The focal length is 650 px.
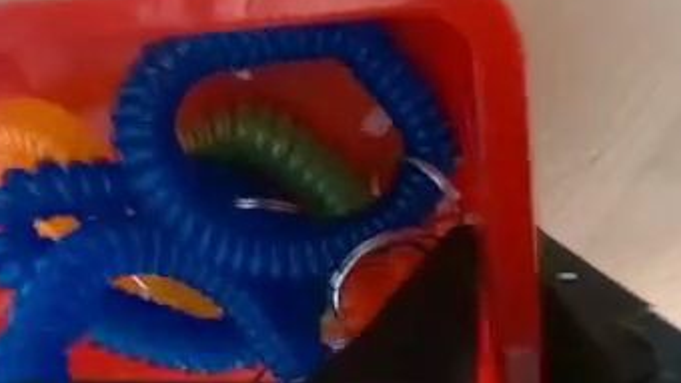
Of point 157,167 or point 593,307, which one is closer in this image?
point 593,307

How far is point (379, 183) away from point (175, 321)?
49mm

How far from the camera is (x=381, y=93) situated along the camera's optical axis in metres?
0.11

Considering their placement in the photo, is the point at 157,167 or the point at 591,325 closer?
the point at 591,325

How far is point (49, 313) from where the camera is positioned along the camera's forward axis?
0.13 m

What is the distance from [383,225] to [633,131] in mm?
49

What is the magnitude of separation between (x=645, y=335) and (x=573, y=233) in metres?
0.06

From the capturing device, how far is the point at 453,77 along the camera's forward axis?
0.11 m

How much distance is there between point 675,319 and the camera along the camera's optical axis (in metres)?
0.13

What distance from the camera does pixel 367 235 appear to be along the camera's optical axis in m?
0.12

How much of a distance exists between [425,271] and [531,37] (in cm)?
4.9

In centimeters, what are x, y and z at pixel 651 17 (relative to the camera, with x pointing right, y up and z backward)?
(5.2, 2.9, -10.1)

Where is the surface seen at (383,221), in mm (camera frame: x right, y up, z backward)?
(8, -5, -117)

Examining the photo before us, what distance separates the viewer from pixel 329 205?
0.407 feet

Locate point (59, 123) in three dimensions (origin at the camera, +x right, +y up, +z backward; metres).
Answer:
(-0.055, 0.014, -0.137)

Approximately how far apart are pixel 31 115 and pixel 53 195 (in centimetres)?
2.0

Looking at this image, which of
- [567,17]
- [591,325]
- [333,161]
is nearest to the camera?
[591,325]

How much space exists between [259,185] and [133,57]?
0.03m

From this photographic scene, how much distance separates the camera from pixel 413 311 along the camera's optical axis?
0.242ft

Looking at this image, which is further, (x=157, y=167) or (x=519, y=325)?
(x=157, y=167)

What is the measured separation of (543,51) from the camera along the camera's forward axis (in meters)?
0.11

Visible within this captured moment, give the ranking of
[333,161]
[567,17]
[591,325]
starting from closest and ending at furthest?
1. [591,325]
2. [567,17]
3. [333,161]

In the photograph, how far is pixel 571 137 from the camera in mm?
115
